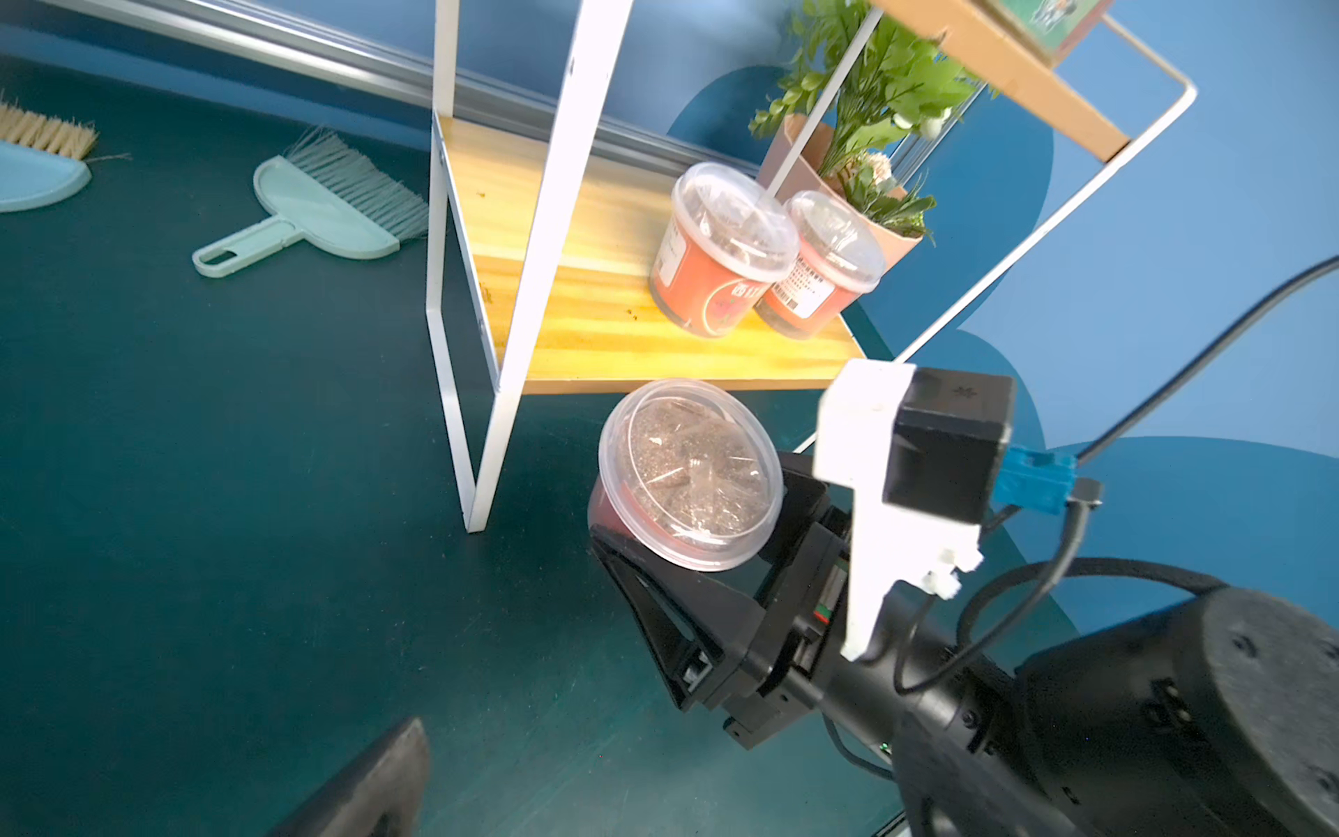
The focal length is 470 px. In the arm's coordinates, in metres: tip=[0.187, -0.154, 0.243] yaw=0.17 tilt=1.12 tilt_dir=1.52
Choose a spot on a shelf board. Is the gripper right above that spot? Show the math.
Shelf board: pixel (973, 39)
Spot straight below the gripper: (491, 766)
Gap right in the picture ≈ 0.076 m
Gap up in the picture ≈ 0.186 m
Picture right, in the arm's axes = (cos(yaw), sin(yaw)) = (cos(0.17), sin(0.17)) = (0.986, 0.169)
Picture up, in the arm's axes = (-sin(yaw), cos(yaw)) = (-0.169, 0.986)
Move = gap right · picture right + gap up · picture up = 0.076 · (0.986, 0.169) + 0.186 · (-0.169, 0.986) = (0.044, 0.196) m
Goal = tip + move = (0.187, -0.154) + (0.044, 0.196) = (0.231, 0.042) m
Distance to move = √(0.044² + 0.196²) = 0.201 m
Lined up (within 0.02 m)? 0.201 ≥ 0.02, so no
